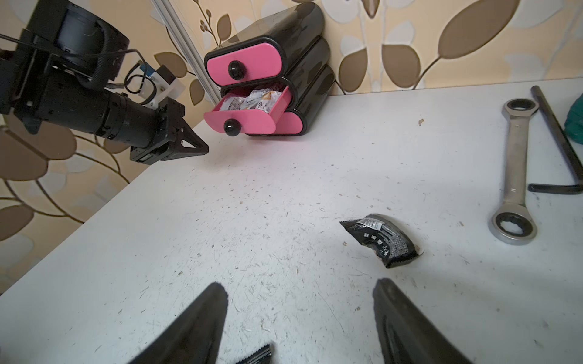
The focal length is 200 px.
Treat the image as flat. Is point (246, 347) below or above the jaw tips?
below

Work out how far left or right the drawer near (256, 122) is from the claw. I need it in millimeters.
81 to the left

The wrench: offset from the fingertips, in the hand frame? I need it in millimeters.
326 to the right, 40 up and 250 forward

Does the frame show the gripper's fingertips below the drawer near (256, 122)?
yes

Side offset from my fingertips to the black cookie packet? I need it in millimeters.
88 to the right

